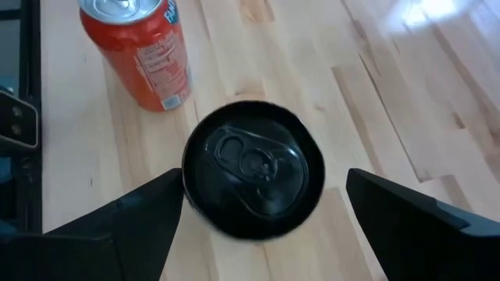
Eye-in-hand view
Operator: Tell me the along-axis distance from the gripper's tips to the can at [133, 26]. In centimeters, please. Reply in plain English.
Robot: The fingertips would come level with the can at [133, 26] after a forward move of 7.9 cm.
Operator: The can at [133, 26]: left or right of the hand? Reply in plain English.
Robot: To center on the can at [133, 26], the arm must translate left.
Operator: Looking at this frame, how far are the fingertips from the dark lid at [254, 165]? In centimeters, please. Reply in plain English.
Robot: Right now, the dark lid at [254, 165] is 1.7 cm from the gripper tips.
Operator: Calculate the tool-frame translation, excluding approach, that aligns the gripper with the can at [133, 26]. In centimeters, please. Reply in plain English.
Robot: The sideways and vertical offset from the gripper's axis to the can at [133, 26] is 8.4 cm to the left and 6.6 cm up.
